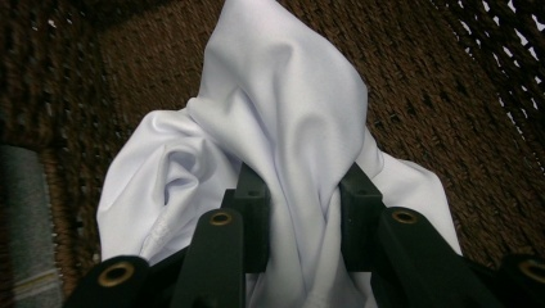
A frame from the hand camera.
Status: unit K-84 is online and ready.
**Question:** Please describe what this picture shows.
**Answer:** The picture shows a crumpled white cloth held between the black fingers of a gripper, with a brown woven surface behind it.

**Question:** Which is closest to the camera between the crumpled white cloth seen at (283, 128) and the point at (50, 154)?
**Answer:** crumpled white cloth seen at (283, 128)

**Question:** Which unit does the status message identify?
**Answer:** The status message identifies unit K-84.

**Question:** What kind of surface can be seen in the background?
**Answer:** The background is a dark brown, wicker-like woven surface.

